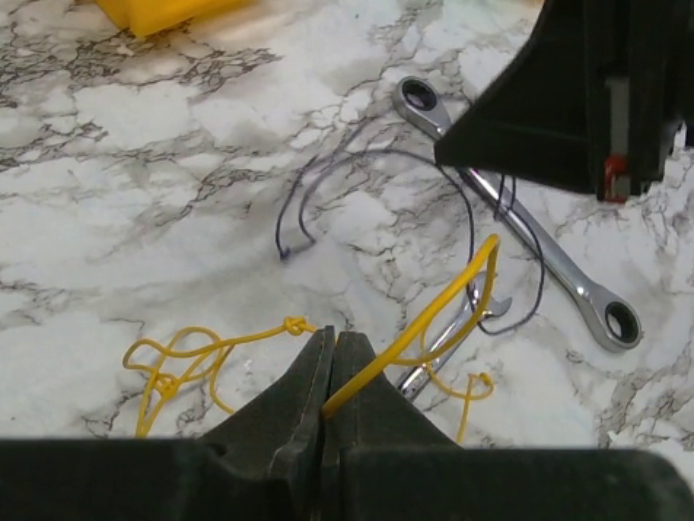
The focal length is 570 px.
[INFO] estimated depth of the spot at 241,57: 35.0 cm
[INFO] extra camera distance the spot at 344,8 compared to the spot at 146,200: 11.9 cm
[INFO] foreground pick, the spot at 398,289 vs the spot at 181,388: the spot at 181,388
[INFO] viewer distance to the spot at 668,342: 38.8 cm
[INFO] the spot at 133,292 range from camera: 26.5 cm
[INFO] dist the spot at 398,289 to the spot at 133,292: 13.9 cm
